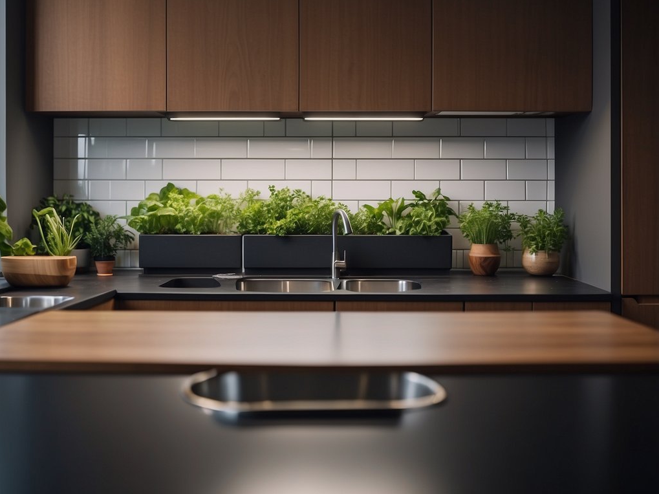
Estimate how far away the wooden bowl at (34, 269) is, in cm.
252.3
